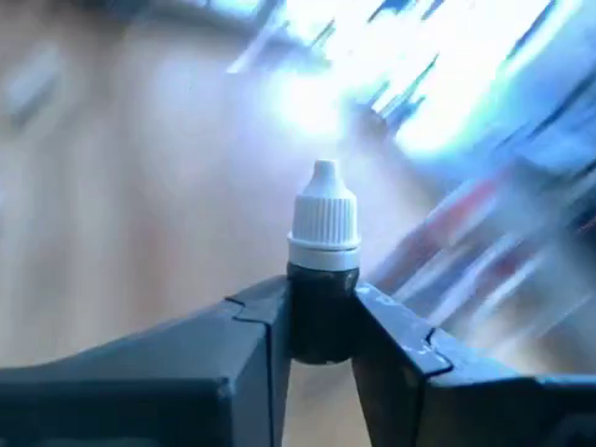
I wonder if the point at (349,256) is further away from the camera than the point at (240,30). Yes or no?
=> No
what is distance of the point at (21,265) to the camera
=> Looks like 22.6 centimetres.
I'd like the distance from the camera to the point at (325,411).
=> I'd estimate 24.1 centimetres.
